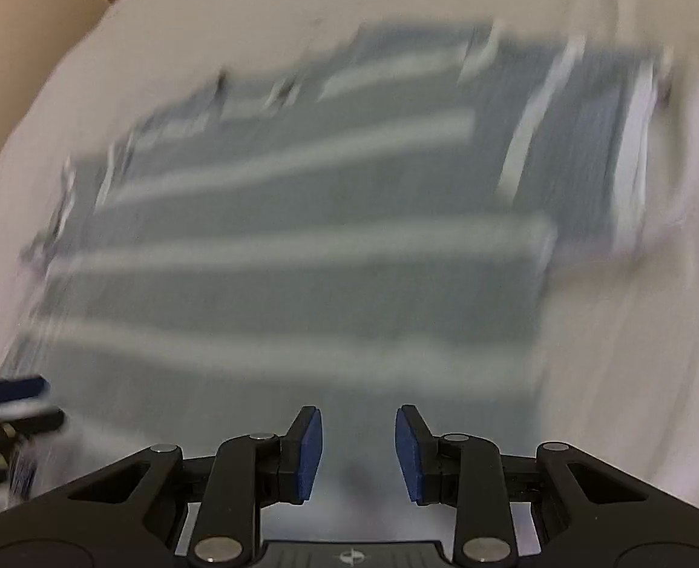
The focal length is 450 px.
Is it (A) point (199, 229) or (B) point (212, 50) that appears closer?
(A) point (199, 229)

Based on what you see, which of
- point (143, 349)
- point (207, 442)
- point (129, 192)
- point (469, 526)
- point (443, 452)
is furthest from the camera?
point (129, 192)

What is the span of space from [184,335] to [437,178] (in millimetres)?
185

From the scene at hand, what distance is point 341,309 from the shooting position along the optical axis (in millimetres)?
240

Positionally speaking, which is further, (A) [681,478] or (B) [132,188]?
(B) [132,188]

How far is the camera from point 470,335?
201 millimetres

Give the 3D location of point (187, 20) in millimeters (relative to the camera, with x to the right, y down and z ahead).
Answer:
(-254, -417, 589)

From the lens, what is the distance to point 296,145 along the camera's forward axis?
0.32m

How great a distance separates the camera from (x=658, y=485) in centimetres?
13.5

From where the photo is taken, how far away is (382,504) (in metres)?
0.17

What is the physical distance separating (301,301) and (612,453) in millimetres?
178

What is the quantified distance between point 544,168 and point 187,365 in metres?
0.24

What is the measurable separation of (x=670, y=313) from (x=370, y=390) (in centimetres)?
14.7

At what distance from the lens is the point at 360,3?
40.1 centimetres

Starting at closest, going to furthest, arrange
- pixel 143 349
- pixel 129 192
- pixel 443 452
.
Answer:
pixel 443 452
pixel 143 349
pixel 129 192

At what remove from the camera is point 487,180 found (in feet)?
0.79

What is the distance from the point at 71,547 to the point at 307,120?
32.7 centimetres

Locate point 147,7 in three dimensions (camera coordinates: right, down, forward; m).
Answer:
(-0.426, -0.594, 0.757)

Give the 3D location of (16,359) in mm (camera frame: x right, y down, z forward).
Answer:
(-322, 66, 343)

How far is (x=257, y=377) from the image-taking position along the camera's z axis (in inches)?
9.29

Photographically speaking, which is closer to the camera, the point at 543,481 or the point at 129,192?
the point at 543,481

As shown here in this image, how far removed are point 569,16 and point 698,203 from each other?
19.4 centimetres

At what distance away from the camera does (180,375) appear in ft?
0.85
